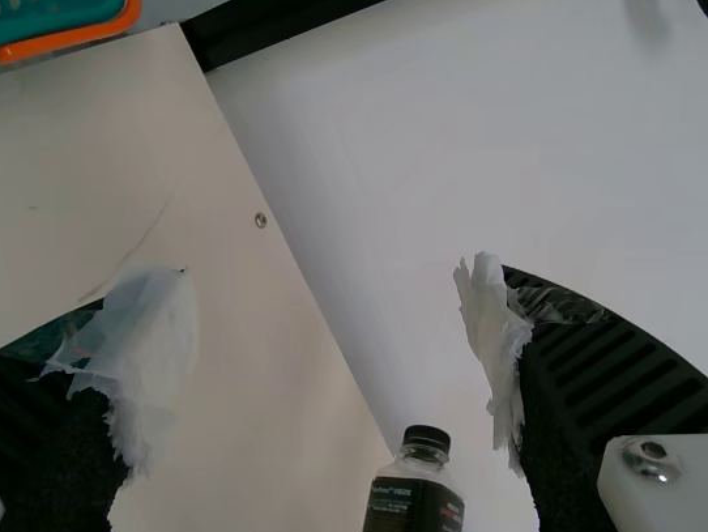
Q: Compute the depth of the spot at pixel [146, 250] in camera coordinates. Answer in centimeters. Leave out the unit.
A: 32.6
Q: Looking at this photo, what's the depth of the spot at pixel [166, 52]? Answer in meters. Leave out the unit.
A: 0.348
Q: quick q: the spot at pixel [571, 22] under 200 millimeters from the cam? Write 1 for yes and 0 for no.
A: 0
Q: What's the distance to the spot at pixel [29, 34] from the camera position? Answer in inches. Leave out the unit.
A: 8.4
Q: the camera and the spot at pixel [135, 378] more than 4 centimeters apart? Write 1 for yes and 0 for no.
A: 1
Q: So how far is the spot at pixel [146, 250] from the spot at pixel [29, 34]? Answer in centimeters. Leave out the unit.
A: 14.2
